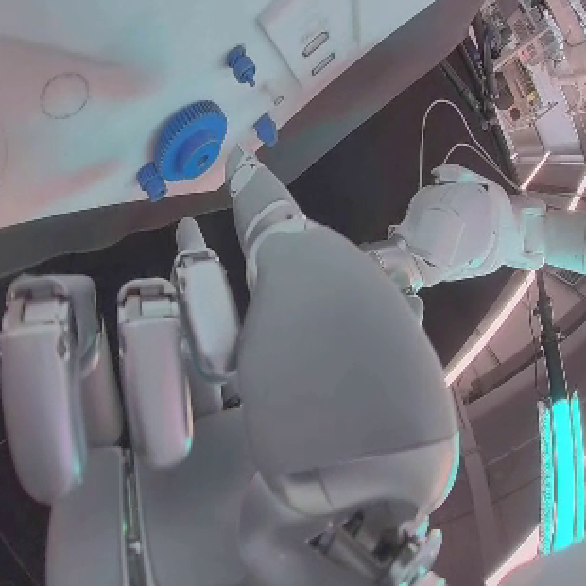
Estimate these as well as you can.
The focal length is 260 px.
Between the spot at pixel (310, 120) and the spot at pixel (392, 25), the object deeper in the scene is the spot at pixel (310, 120).
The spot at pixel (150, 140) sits 14.5 cm from the camera.
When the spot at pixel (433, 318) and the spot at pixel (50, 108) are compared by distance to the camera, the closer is the spot at pixel (50, 108).
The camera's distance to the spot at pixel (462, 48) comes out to 52.1 cm.
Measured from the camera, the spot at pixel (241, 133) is 23.7 cm away.
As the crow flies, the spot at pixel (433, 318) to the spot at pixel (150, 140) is 127.9 cm.
